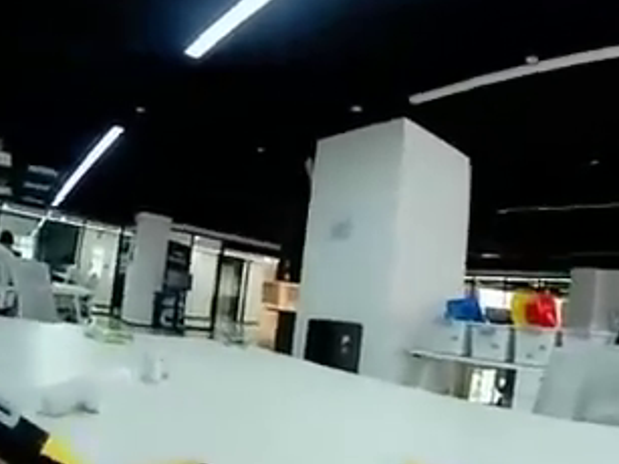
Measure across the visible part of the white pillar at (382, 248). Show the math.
Physical size: about 136.1 cm
Endpoints: (307, 239), (465, 258)
Apparent size = sqrt((465 - 307)^2 + (258 - 239)^2) = 159 px
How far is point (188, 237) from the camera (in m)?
5.985
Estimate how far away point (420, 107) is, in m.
3.218
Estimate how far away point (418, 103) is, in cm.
315.3
